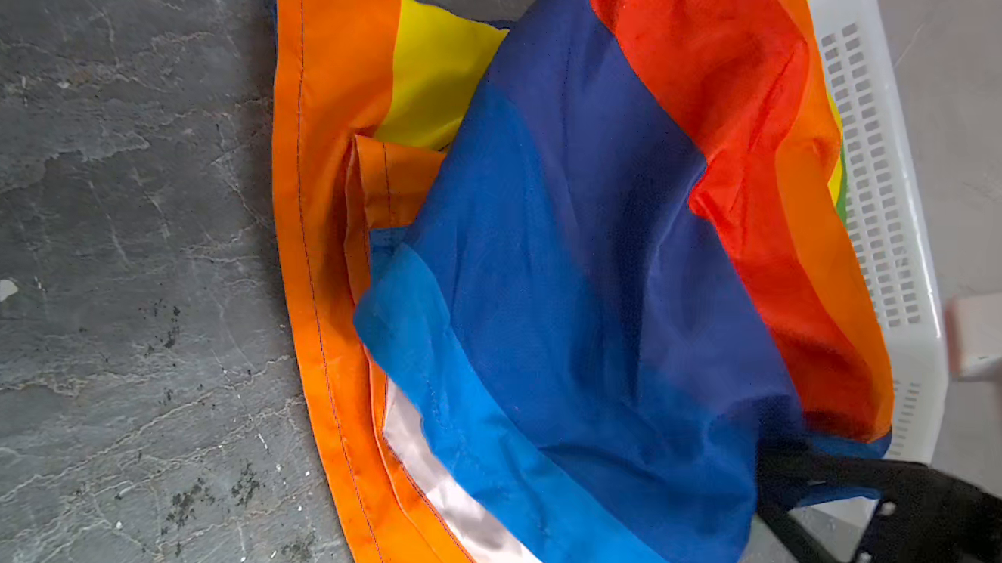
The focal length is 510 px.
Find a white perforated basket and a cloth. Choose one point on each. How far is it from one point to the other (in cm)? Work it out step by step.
White perforated basket: at (885, 228), depth ≈ 43.9 cm
Cloth: at (618, 320), depth ≈ 20.3 cm
Offset across the image ≈ 31.1 cm
Depth offset = 43.9 - 20.3 = 23.6 cm
Total distance = √(offset across the image² + depth offset²) = √(31.1² + 23.6²) = 39.0 cm
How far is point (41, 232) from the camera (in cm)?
15.9
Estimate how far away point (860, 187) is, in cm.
43.8
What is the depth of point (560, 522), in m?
0.184
